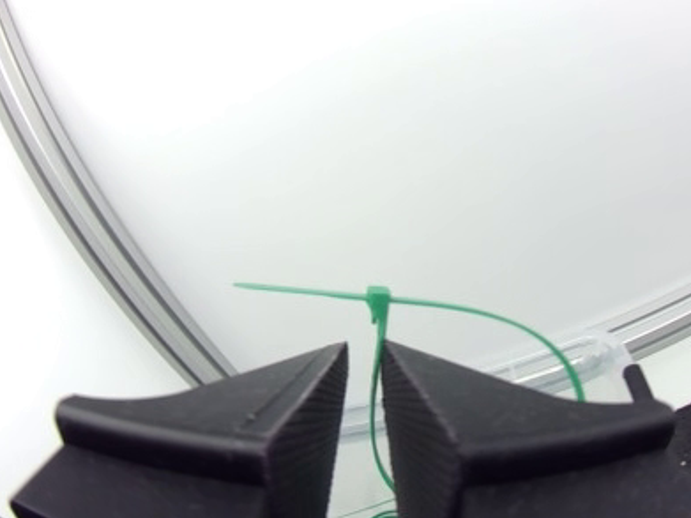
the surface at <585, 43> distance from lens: 0.23m
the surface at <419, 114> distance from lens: 0.28m
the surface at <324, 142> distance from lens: 0.30m
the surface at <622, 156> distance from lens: 0.27m
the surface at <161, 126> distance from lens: 0.30m
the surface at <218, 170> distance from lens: 0.32m
